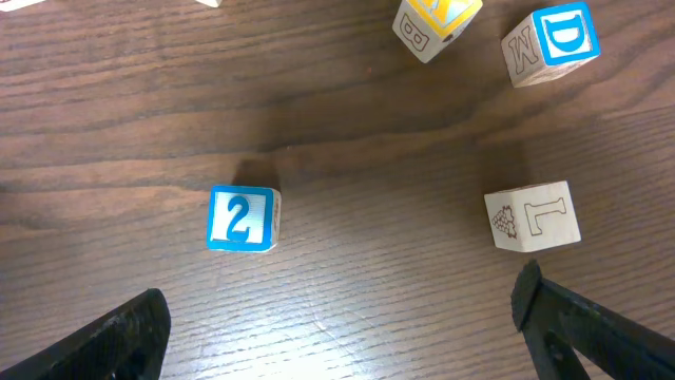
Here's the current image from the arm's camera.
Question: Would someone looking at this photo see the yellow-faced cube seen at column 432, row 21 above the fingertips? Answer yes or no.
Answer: Yes

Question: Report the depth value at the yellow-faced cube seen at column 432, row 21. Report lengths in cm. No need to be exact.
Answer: About 17 centimetres

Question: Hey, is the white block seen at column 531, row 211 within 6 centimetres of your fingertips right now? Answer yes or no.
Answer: No

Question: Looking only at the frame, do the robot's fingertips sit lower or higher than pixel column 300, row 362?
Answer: Higher

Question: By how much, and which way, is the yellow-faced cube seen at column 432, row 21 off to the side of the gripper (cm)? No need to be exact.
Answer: 5 centimetres to the right

